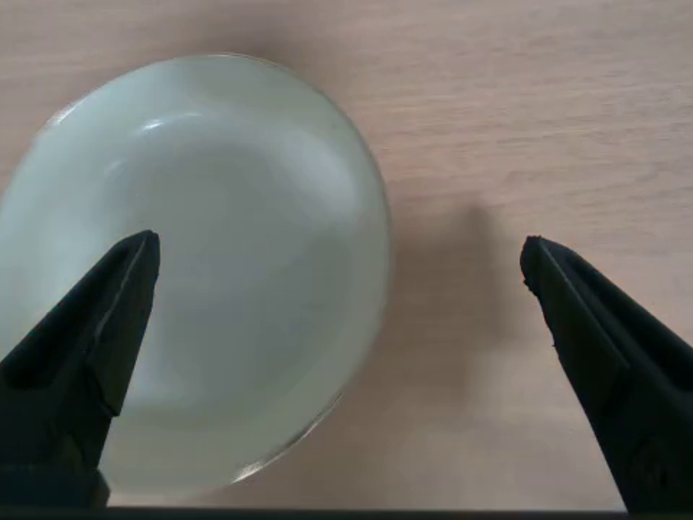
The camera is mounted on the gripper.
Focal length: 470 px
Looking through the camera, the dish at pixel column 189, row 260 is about 0.176 meters away.
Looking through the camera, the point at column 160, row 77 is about 0.178 meters away.
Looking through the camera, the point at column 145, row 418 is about 0.160 meters away.
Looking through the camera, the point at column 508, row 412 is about 0.148 meters away.
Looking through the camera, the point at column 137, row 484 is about 0.147 meters away.
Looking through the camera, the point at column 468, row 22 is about 0.195 meters away.
